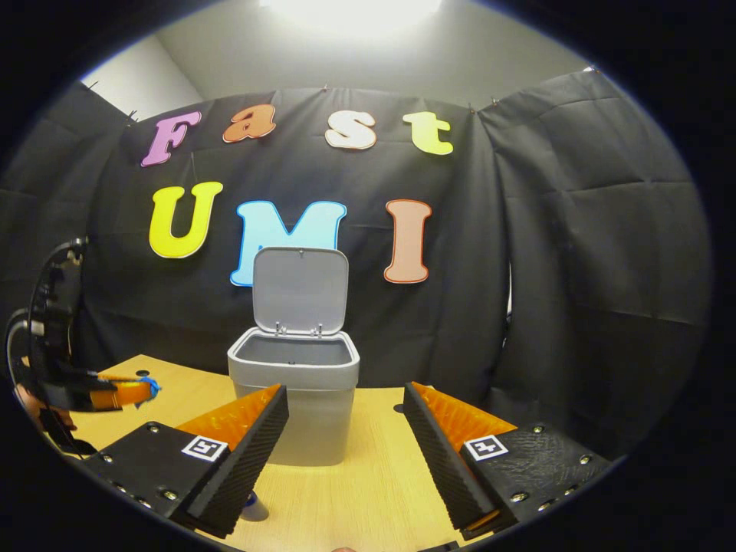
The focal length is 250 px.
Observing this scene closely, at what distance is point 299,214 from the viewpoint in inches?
27.53

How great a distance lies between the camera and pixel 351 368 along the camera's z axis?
0.319 metres

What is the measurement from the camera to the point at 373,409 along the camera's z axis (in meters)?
0.583

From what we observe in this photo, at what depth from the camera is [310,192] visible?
2.317 feet

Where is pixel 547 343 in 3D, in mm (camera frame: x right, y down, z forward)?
(522, 211, 532)

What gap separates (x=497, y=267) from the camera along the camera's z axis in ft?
2.329

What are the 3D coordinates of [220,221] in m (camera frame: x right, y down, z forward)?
(-0.471, -0.207, 0.665)

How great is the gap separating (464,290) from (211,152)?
1062mm

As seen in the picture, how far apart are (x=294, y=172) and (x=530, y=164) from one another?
78.3 cm

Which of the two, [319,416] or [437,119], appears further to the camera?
[437,119]

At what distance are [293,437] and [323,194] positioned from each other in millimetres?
717

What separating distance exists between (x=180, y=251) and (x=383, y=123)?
89.1 centimetres

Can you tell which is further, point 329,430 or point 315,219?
point 315,219

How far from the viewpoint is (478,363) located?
2.407 feet

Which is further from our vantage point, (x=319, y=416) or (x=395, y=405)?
(x=395, y=405)

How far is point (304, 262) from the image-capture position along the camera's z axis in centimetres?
45.6

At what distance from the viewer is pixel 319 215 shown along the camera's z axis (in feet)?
2.288
